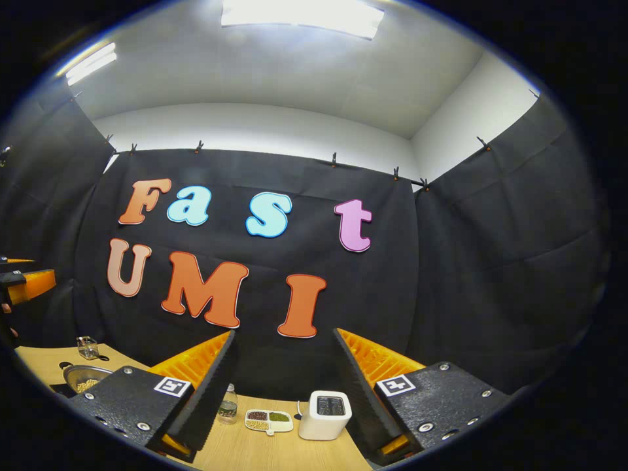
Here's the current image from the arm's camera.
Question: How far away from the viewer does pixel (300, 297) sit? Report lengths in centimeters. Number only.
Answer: 82.6

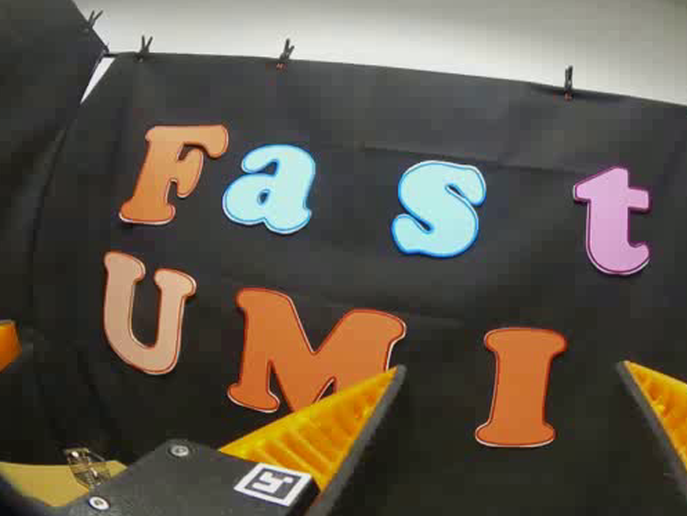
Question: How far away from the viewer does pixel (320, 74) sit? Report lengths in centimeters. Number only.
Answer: 106.7

